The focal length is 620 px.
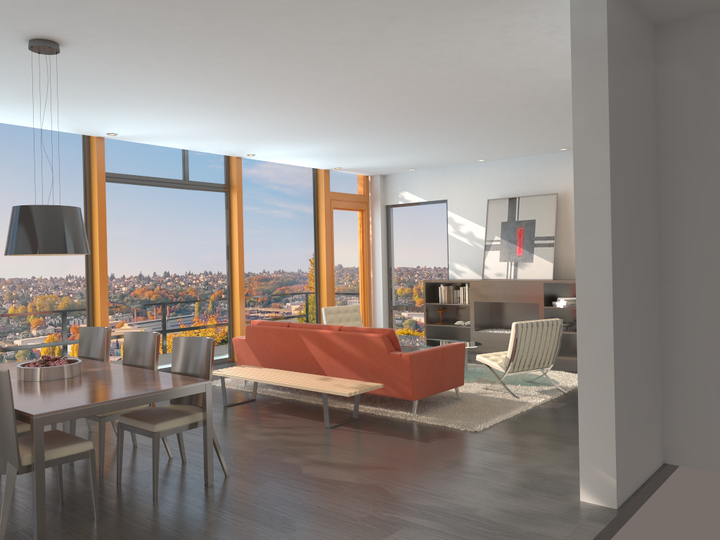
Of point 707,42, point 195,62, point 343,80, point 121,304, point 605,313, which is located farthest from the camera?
point 121,304

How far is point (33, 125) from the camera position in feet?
23.5

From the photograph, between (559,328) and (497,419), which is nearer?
(497,419)

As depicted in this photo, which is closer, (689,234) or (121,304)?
(689,234)

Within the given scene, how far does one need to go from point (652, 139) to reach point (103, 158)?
6389 mm

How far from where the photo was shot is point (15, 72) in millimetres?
5219

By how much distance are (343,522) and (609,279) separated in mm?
2110

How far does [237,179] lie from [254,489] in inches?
243

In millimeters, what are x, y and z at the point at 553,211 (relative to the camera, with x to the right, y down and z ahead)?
(2989, -825, 9655)

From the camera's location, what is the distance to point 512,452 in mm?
4822

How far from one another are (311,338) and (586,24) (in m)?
4.02

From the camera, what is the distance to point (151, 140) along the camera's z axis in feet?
26.9

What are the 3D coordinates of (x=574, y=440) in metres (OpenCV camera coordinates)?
(1.76, 1.44, 5.10)

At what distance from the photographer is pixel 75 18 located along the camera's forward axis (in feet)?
13.5

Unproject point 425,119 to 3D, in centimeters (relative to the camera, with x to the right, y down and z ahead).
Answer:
(76, -170, 727)

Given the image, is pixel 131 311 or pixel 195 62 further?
pixel 131 311

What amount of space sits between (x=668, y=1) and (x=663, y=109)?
741 mm

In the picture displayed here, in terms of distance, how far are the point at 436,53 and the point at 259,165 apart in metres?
5.64

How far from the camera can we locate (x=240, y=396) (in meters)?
7.06

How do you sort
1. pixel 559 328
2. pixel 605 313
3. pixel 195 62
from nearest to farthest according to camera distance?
1. pixel 605 313
2. pixel 195 62
3. pixel 559 328

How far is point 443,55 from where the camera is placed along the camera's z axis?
5.03 meters

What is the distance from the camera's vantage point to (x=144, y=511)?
3.82 meters

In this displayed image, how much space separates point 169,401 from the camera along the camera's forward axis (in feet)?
22.6
